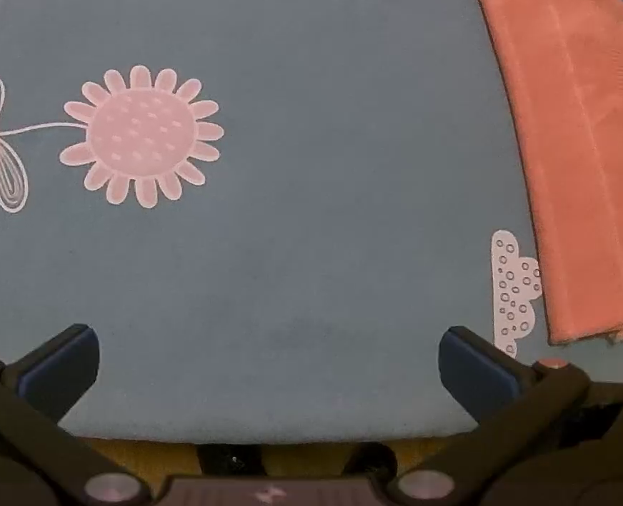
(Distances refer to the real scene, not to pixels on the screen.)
The distance separating point <572, 190> and point <491, 294> is roughly 157 mm.
The scene depth at point <18, 114> is 431 mm.
Out of point <384, 33> and point <200, 287>, closest to the camera is point <200, 287>.
Seen from the camera, point <572, 190> lies further off than point <223, 447> by about 96 mm.
distance from point <223, 447> to point <200, 287> is roughly 144 mm
From the look of it, point <491, 294> is 513 mm from the camera.
